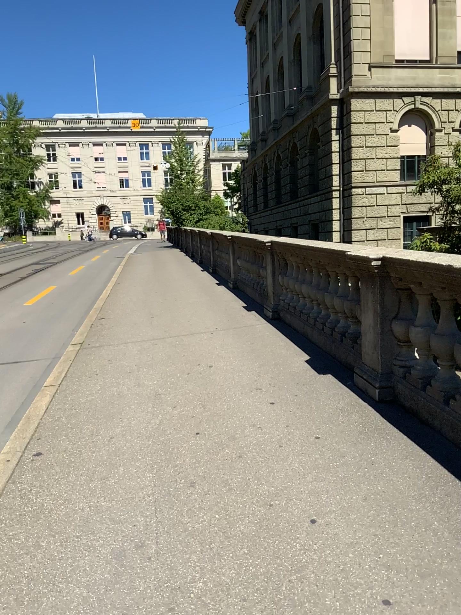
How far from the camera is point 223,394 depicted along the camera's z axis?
13.0ft

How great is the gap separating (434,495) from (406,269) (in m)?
1.38

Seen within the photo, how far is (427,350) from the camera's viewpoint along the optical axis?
3.32 m

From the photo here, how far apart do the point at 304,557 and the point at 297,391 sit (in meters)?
1.90

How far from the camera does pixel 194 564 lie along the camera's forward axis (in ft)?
6.87

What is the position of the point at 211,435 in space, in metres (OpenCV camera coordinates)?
(-0.13, 0.83, 3.30)

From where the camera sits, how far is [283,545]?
2176 mm

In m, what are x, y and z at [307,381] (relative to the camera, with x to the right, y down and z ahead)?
(0.62, 0.62, 4.16)

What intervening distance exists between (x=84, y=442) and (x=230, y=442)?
38.1 inches

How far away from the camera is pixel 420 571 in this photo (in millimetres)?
1966

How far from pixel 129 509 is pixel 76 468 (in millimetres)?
622

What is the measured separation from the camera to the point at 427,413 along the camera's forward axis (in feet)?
10.4

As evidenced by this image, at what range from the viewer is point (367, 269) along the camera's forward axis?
3.73 metres

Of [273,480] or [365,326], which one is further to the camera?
[365,326]

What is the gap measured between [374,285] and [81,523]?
2466mm

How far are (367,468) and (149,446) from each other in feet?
4.36

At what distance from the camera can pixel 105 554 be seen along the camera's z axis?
2189 mm

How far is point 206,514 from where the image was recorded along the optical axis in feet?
8.01

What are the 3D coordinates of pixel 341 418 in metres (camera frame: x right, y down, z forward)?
(0.73, 0.75, 3.40)
